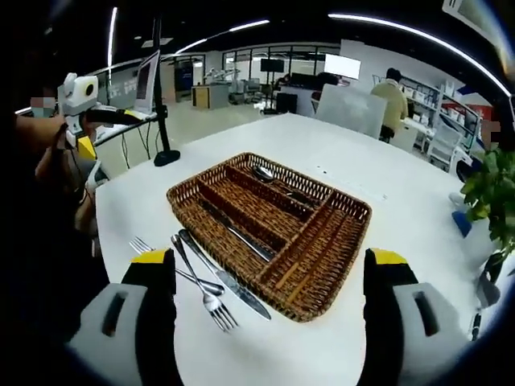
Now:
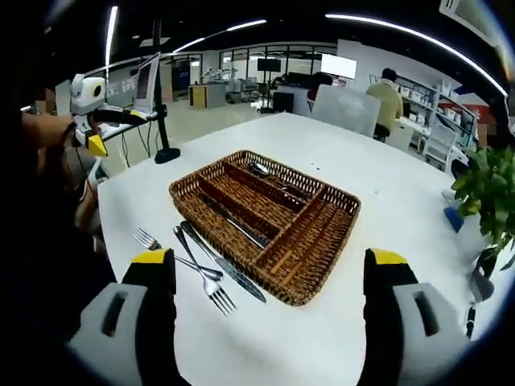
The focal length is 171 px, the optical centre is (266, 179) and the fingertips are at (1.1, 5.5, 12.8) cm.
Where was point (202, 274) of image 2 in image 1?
[201, 288]
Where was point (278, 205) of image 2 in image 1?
[284, 212]
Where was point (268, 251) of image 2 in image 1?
[273, 264]
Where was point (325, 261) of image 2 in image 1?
[333, 273]
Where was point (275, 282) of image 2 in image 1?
[281, 300]
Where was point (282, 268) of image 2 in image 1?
[288, 283]
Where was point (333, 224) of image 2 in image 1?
[342, 233]
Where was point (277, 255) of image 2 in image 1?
[282, 268]
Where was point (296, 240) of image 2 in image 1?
[303, 251]
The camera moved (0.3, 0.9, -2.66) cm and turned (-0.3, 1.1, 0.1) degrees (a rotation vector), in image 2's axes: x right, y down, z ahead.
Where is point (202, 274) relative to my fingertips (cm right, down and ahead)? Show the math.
Same point in image 1: (201, 288)
Lens distortion: too large to triangulate
Estimated depth ≈ 23.4 cm
Right of the camera ≈ -10.6 cm
Down from the camera ≈ 15.7 cm
Offset = (right, down, depth) − fingertips = (-10.6, 15.7, 23.4) − (1.1, 5.5, 12.8) = (-11.7, 10.2, 10.6) cm
Between the fingers? no
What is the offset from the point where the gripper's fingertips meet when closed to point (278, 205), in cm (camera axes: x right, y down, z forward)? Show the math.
Same point in image 1: (284, 212)
Lens distortion: small
Corrected for the turn = (284, 212) rotated by (0.3, -1.1, -0.1) degrees = (281, 211)
Shift in y = 211 − 205 = 6 px, too small to triangulate
Estimated depth ≈ 37.3 cm
Right of the camera = (x − centre x) × depth / focal length = (278 − 266) × 37.3 / 171 = 2.6 cm
Down from the camera = (y − centre y) × depth / focal length = (205 − 179) × 37.3 / 171 = 5.7 cm
Offset = (right, down, depth) − fingertips = (2.6, 5.7, 37.3) − (1.1, 5.5, 12.8) = (1.5, 0.2, 24.5) cm
Between the fingers? no
